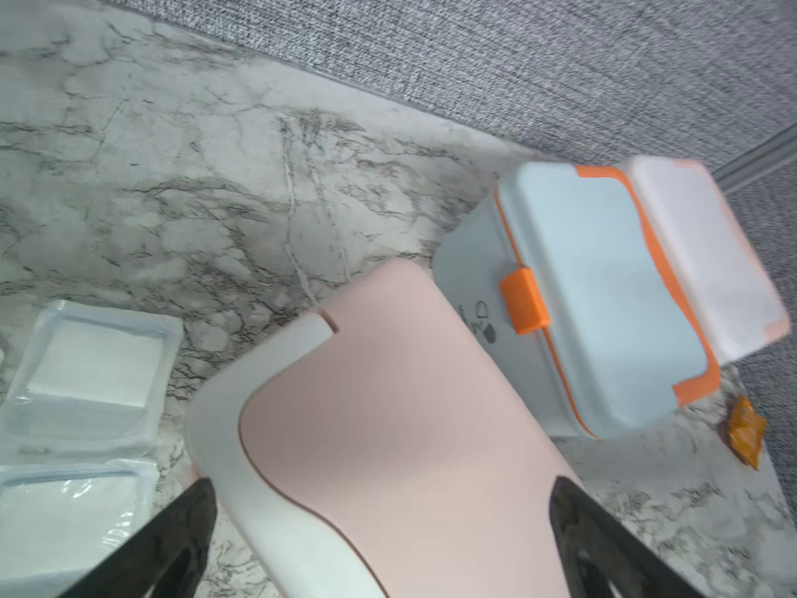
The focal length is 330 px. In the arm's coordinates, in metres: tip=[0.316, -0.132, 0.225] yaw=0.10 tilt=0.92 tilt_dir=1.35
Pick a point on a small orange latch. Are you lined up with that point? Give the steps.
Small orange latch: pixel (519, 287)
Spot straight below the gripper: (325, 479)
Offset right in the picture ≈ 0.157 m
Offset up in the picture ≈ 0.123 m
Picture right, in the arm's axes = (cos(yaw), sin(yaw)) = (cos(0.10), sin(0.10)) = (0.995, 0.100)
Picture up, in the arm's axes = (-sin(yaw), cos(yaw)) = (-0.100, 0.995)
Move = offset right × picture right + offset up × picture up = 0.157 × (0.995, 0.100) + 0.123 × (-0.100, 0.995) = (0.144, 0.138) m
Goal = tip + move = (0.316, -0.132) + (0.144, 0.138) = (0.460, 0.006) m
Distance to move = √(0.144² + 0.138²) = 0.199 m
Lined up (within 0.02 m)? 0.199 ≥ 0.02, so no
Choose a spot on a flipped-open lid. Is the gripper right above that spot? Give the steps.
Flipped-open lid: pixel (722, 275)
Spot straight below the gripper: (325, 479)
Offset right in the picture ≈ 0.386 m
Offset up in the picture ≈ 0.158 m
Picture right, in the arm's axes = (cos(yaw), sin(yaw)) = (cos(0.10), sin(0.10)) = (0.995, 0.100)
Picture up, in the arm's axes = (-sin(yaw), cos(yaw)) = (-0.100, 0.995)
Move = offset right × picture right + offset up × picture up = 0.386 × (0.995, 0.100) + 0.158 × (-0.100, 0.995) = (0.368, 0.196) m
Goal = tip + move = (0.316, -0.132) + (0.368, 0.196) = (0.684, 0.064) m
Distance to move = √(0.368² + 0.196²) = 0.417 m
Lined up (within 0.02 m)? 0.417 ≥ 0.02, so no
